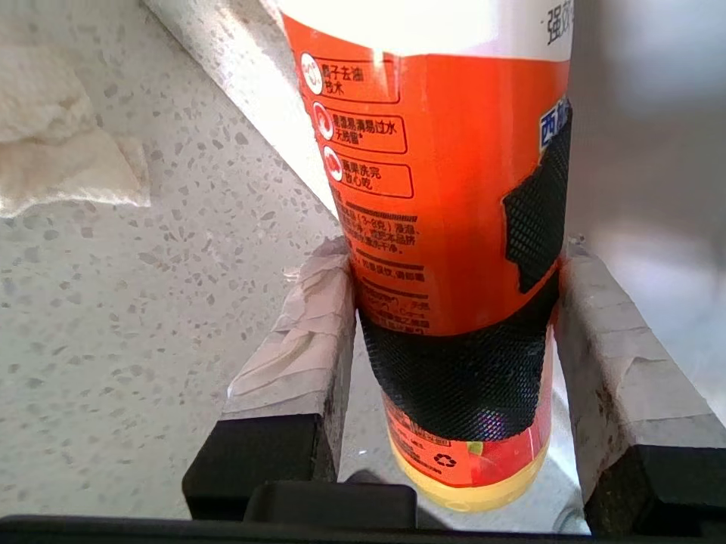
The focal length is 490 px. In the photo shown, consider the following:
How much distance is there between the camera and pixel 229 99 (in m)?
0.21

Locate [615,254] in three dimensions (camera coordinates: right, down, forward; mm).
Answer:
(117, -8, 217)

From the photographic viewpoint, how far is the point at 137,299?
0.19m

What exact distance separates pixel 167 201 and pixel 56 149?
0.131 ft

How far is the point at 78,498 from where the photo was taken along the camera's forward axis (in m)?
0.18

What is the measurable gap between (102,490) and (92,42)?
160 millimetres

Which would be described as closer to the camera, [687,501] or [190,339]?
[687,501]

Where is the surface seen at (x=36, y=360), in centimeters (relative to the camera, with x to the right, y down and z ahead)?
(-11.0, 3.0, 17.6)

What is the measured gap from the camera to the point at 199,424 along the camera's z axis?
21.0 centimetres

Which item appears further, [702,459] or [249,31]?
[249,31]

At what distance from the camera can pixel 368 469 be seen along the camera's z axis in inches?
10.37

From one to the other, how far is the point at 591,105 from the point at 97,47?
0.571 feet

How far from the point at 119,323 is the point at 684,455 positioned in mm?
183

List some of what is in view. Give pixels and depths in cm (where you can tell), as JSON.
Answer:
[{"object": "orange detergent bottle", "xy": [450, 190]}, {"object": "crumpled paper towel", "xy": [12, 143], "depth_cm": 15.5}]

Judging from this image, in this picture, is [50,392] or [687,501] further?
[50,392]

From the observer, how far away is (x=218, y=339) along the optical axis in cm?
21.4

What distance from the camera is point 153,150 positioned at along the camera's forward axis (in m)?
0.19

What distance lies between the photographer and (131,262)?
0.19 meters
